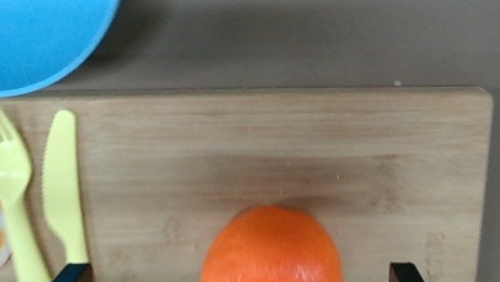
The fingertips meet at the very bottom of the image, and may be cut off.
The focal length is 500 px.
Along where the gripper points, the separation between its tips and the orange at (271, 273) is 7.1 cm.
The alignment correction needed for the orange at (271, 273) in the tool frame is 0.9 cm right and 3.4 cm down.
